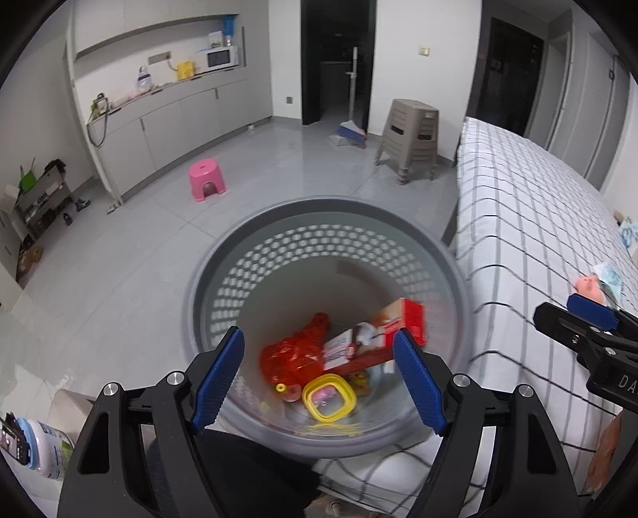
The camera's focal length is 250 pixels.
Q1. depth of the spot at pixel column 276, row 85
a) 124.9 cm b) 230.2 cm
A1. b) 230.2 cm

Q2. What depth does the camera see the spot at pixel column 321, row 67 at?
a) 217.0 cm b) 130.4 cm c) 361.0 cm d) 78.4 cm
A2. a) 217.0 cm

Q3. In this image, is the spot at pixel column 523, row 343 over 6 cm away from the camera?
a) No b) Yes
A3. b) Yes

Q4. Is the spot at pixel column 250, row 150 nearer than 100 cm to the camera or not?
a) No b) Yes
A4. a) No

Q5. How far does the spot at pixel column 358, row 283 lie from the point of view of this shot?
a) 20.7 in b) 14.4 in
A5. b) 14.4 in

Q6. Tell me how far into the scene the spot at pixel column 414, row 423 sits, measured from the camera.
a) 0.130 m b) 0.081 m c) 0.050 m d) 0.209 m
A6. a) 0.130 m

